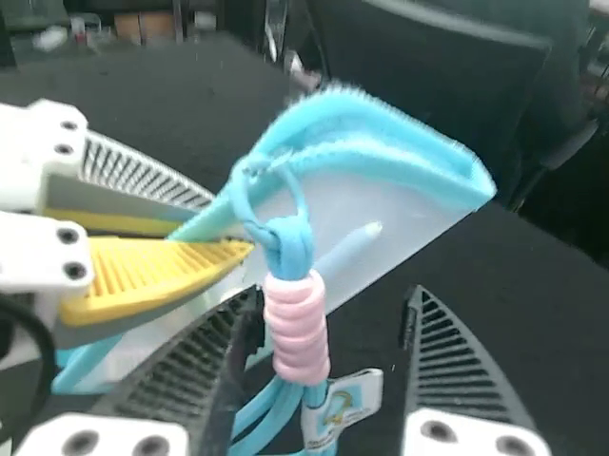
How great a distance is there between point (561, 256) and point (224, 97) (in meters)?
0.42

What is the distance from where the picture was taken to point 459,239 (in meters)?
0.41

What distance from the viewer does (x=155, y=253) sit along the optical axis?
0.14 metres

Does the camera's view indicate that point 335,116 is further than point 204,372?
Yes

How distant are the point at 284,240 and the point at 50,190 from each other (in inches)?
3.13

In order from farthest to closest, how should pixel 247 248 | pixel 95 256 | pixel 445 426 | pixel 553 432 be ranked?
pixel 553 432 > pixel 247 248 > pixel 95 256 > pixel 445 426

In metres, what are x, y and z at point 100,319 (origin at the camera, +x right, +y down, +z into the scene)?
(-0.053, 0.026, 0.117)

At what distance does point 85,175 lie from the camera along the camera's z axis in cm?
14.5

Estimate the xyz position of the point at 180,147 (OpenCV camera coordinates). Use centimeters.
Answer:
(-12.6, -8.2, 46.1)

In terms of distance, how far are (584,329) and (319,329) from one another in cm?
33.6

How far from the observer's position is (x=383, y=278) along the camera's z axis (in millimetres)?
369

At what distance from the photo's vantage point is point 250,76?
1.945ft

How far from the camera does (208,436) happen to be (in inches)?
3.34

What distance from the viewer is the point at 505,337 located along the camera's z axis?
13.50 inches

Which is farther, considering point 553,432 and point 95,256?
point 553,432

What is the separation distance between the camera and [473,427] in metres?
0.08

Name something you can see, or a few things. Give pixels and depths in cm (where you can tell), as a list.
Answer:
- small tag (338, 403)
- pen (353, 243)
- pink coil (296, 328): 11.9 cm

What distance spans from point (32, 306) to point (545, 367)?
13.71 inches
